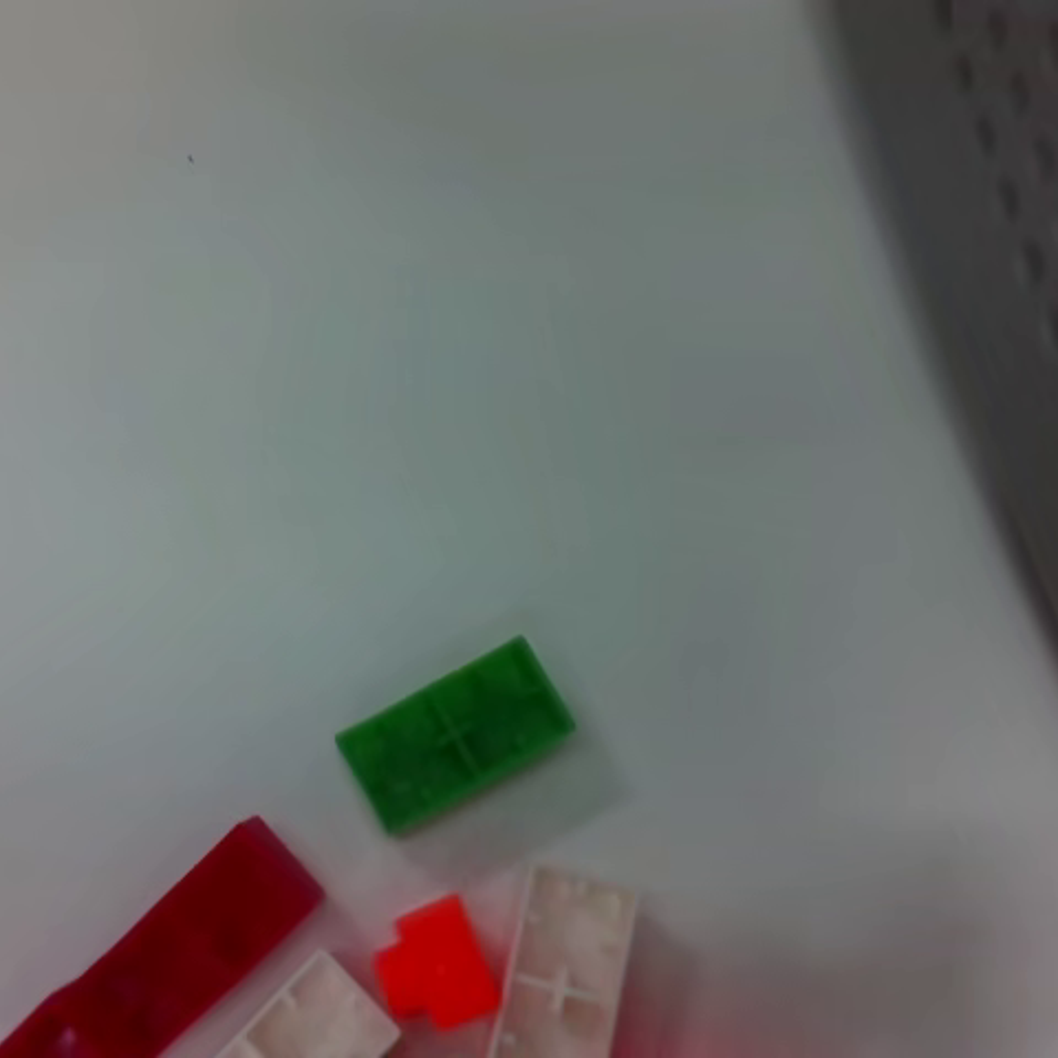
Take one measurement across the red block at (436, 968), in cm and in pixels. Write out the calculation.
Actual span ≈ 1.4 cm
Endpoints: (384, 991), (479, 950)
Span in pixels = √((479 - 384)² + (991 - 950)²) = 103 px
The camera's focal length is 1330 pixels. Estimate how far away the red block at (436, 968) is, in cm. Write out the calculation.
Depth = focal length · actual span / span in pixels = 1330 · 1.4 / 103 = 18.1 cm
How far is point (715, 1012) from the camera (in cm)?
19.3
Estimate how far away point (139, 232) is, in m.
0.223
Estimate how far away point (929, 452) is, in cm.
21.9
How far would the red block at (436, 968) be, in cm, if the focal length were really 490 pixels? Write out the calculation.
Depth = focal length · actual span / span in pixels = 490 · 1.4 / 103 = 6.7 cm
